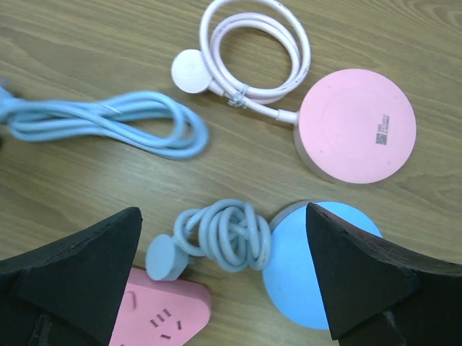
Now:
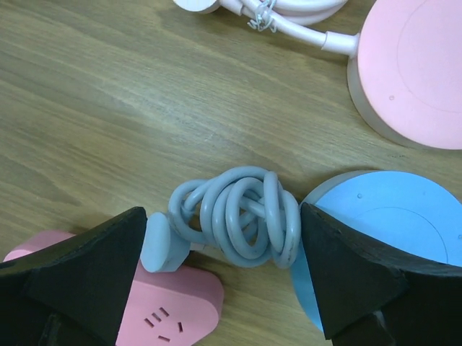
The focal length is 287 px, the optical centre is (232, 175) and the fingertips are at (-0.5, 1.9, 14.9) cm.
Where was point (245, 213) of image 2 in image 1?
[230, 232]
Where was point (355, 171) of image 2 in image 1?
[303, 201]
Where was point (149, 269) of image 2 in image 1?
[155, 278]
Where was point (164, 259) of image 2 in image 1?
[169, 268]
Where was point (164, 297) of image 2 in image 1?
[168, 299]
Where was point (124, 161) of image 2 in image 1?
[129, 197]
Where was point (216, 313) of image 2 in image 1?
[208, 311]
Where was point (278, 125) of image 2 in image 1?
[248, 170]
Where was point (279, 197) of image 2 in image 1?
[256, 218]
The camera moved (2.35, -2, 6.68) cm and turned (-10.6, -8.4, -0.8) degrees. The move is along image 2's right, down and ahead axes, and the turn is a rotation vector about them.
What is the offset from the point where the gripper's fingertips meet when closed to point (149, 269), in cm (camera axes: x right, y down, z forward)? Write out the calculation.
In image 1: (155, 278)
Lens distortion: small
Corrected for the turn = (155, 278) rotated by (10.6, 8.4, 0.8) degrees = (200, 218)
Shift in x = 200 − 149 = 51 px
Pixels from centre = 200 − 232 = -32 px
Depth = (focal length × move right − pixels from centre × move ahead) / shift = (287 × 2.35 − (-32) × 6.68) / 51 = (674.45 − (-213.76)) / 51 = 888.21 / 51 = 17.4 cm
Right of the camera = (x − centre x) × depth / focal length = (149 − 232) × 17.4 / 287 = -5.0 cm
Down from the camera = (y − centre y) × depth / focal length = (269 − 175) × 17.4 / 287 = 5.7 cm
From the fingertips = (right, down, depth) − fingertips = (-5.0, 5.7, 17.4) − (-0.5, 1.9, 14.9) = (-4.5, 3.8, 2.5) cm
Between the fingers? no
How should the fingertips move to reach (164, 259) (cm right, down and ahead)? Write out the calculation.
In image 1: (169, 268)
Lens distortion: small
Corrected for the turn = (169, 268) rotated by (10.6, 8.4, 0.8) degrees = (213, 210)
Shift in x = 213 − 164 = 49 px
Pixels from centre = 213 − 232 = -19 px
Depth = (focal length × move right − pixels from centre × move ahead) / shift = (287 × 2.35 − (-19) × 6.68) / 49 = (674.45 − (-126.92)) / 49 = 801.37 / 49 = 16.4 cm
Right of the camera = (x − centre x) × depth / focal length = (164 − 232) × 16.4 / 287 = -3.9 cm
Down from the camera = (y − centre y) × depth / focal length = (259 − 175) × 16.4 / 287 = 4.8 cm
From the fingertips = (right, down, depth) − fingertips = (-3.9, 4.8, 16.4) − (-0.5, 1.9, 14.9) = (-3.4, 2.9, 1.5) cm
Between the fingers? no
